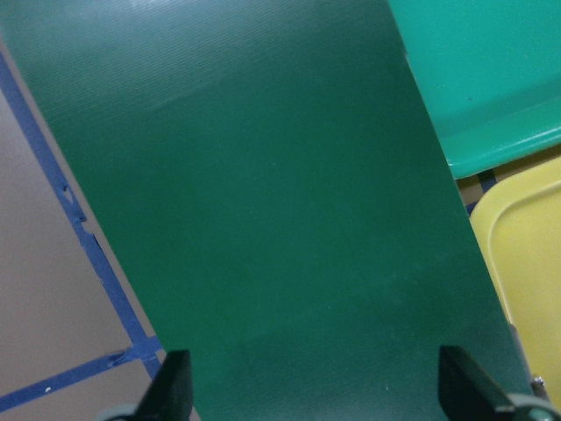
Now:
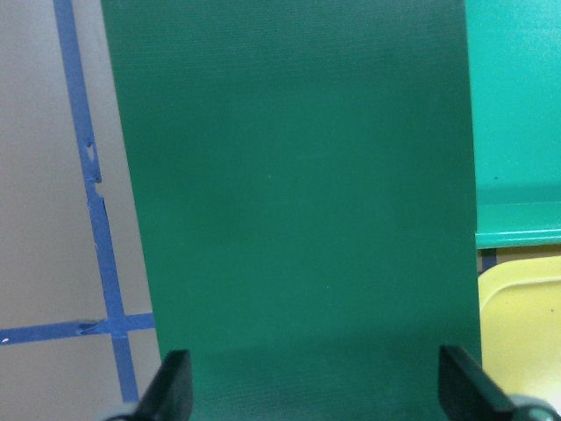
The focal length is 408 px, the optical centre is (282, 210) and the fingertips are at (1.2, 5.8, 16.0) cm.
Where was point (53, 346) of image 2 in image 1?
[91, 383]
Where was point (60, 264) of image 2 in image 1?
[73, 306]
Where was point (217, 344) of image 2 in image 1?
[225, 341]
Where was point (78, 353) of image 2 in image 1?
[116, 383]
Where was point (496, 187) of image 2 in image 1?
[473, 107]
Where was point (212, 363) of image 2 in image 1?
[217, 359]
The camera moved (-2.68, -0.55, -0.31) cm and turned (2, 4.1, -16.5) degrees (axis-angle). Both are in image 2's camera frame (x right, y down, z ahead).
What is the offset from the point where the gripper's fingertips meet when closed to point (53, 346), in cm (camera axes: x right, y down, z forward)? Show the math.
In image 1: (91, 383)
Lens distortion: small
With the camera's turn undone = (91, 383) rotated by (-2, -4.1, 16.5) degrees = (5, 338)
Disparity in x = 5 - 53 = -48 px
Pixels from centre = 5 - 282 = -277 px
Depth = (focal length × move right - pixels from centre × move ahead) / disparity = (408 × (-2.68) - (-277) × (-0.31)) / (-48) = (-1093.44 - 85.87) / (-48) = -1179.31 / (-48) = 24.6 cm
Right of the camera = (x - centre x) × depth / focal length = (53 - 282) × 24.6 / 408 = -13.8 cm
Down from the camera = (y - centre y) × depth / focal length = (346 - 210) × 24.6 / 408 = 8.2 cm
From the fingertips = (right, down, depth) - fingertips = (-13.8, 8.2, 24.6) - (1.2, 5.8, 16.0) = (-15.0, 2.4, 8.6) cm
Between the fingers? no
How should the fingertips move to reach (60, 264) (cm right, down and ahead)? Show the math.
In image 1: (73, 306)
Lens distortion: small
With the camera's turn undone = (73, 306) rotated by (-2, -4.1, 16.5) degrees = (11, 254)
Disparity in x = 11 - 60 = -49 px
Pixels from centre = 11 - 282 = -271 px
Depth = (focal length × move right - pixels from centre × move ahead) / disparity = (408 × (-2.68) - (-271) × (-0.31)) / (-49) = (-1093.44 - 84.01) / (-49) = -1177.45 / (-49) = 24.0 cm
Right of the camera = (x - centre x) × depth / focal length = (60 - 282) × 24.0 / 408 = -13.1 cm
Down from the camera = (y - centre y) × depth / focal length = (264 - 210) × 24.0 / 408 = 3.2 cm
From the fingertips = (right, down, depth) - fingertips = (-13.1, 3.2, 24.0) - (1.2, 5.8, 16.0) = (-14.3, -2.6, 8.0) cm
Between the fingers? no
